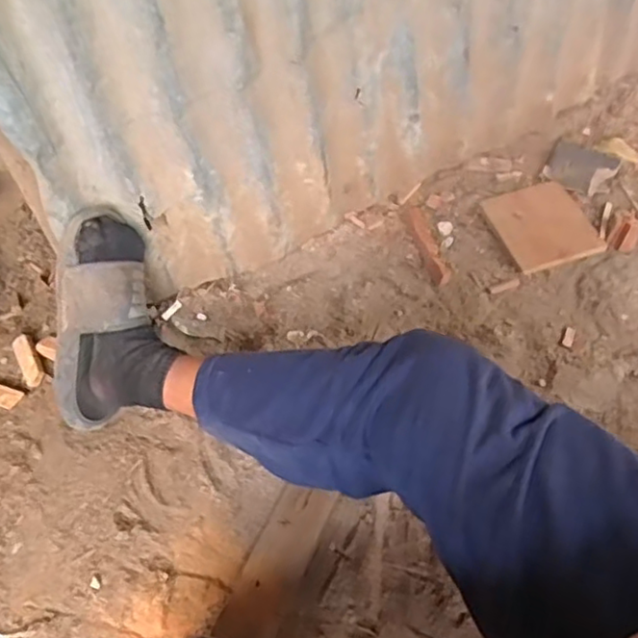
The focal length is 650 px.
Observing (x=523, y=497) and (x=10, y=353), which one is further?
(x=10, y=353)

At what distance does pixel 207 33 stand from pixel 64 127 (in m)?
0.176

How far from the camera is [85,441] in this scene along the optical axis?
0.791 metres

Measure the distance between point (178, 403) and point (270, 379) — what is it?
162mm

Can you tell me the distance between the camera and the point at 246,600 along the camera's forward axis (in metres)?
0.631

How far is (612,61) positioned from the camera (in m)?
1.040

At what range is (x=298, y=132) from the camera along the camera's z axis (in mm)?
798

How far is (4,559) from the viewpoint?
0.707 metres

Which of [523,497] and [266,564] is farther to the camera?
[266,564]

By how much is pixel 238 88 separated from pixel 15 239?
1.582 feet

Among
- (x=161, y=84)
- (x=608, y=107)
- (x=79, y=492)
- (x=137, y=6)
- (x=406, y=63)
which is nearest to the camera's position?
(x=137, y=6)

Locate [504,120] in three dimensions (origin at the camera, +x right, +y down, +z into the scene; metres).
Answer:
(0.279, -0.298, 0.971)

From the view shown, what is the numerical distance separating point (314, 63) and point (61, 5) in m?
0.290

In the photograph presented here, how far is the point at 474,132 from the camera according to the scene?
0.961 meters

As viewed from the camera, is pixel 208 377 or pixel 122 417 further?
pixel 122 417

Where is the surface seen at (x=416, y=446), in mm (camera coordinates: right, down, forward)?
(72, 95, 485)

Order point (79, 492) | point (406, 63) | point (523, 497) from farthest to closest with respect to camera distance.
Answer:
1. point (406, 63)
2. point (79, 492)
3. point (523, 497)

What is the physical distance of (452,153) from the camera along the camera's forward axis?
969 millimetres

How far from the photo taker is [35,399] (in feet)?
2.746

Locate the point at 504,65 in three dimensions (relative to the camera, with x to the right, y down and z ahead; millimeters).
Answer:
(261, -356, 911)

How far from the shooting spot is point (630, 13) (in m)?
0.996

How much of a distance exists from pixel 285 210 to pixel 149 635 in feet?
1.715

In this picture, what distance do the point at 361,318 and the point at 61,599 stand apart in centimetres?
47.7
